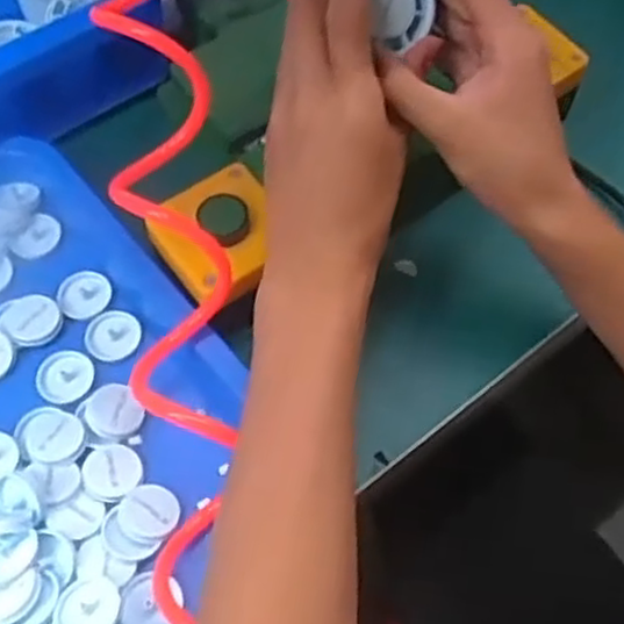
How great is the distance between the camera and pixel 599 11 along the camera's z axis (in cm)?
65.7

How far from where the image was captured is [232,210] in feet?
1.528

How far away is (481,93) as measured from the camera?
40.0 centimetres

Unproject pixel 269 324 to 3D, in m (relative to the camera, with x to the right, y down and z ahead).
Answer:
(-0.020, 0.006, 0.401)

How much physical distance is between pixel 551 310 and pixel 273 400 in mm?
204

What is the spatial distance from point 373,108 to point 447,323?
0.201 metres

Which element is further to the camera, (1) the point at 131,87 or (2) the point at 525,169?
(1) the point at 131,87

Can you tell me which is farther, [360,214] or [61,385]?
[61,385]

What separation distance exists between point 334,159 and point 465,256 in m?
0.167

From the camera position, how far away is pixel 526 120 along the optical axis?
40.3 cm

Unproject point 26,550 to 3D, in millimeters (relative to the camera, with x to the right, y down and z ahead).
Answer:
(-138, 115, 420)

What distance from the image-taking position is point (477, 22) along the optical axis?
397 mm

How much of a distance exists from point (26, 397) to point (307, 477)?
0.183 metres

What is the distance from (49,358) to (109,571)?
12.7 centimetres

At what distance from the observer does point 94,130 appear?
572 mm

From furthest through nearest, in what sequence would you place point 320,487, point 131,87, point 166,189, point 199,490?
point 131,87
point 166,189
point 199,490
point 320,487

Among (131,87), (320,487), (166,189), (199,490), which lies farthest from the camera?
(131,87)

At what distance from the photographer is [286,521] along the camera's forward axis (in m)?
0.377

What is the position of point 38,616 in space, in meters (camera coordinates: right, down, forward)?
(-0.128, 0.143, 0.410)

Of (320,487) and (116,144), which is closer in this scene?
(320,487)

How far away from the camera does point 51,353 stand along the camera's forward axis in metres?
0.487

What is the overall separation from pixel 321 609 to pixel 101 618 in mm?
117

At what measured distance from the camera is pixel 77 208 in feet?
1.710
